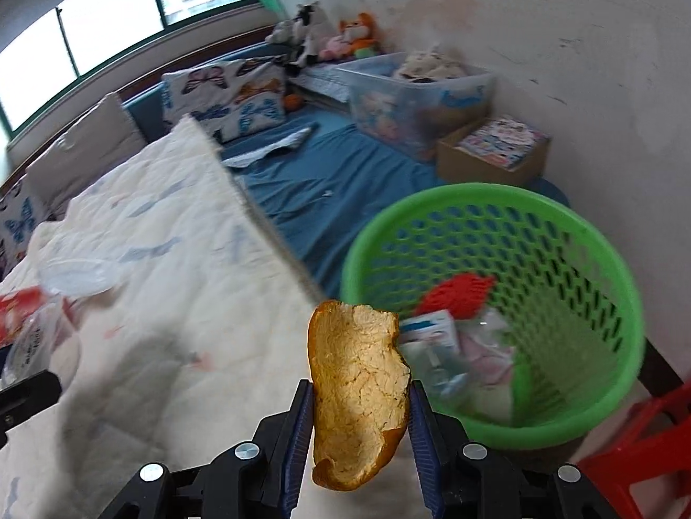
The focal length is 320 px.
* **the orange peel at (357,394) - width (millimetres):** 32
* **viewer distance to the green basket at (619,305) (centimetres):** 23
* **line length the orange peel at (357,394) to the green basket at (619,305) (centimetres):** 27
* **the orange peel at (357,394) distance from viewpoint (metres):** 0.11
